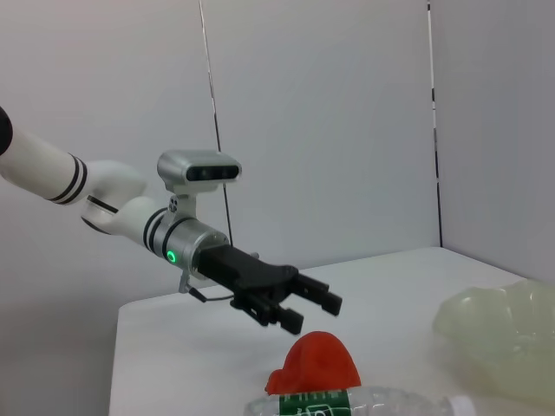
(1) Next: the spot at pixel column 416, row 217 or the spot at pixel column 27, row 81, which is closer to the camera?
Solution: The spot at pixel column 27, row 81.
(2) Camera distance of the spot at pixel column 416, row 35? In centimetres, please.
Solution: 93.8 centimetres.
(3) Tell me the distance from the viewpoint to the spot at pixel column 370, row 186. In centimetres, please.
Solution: 96.9 centimetres.
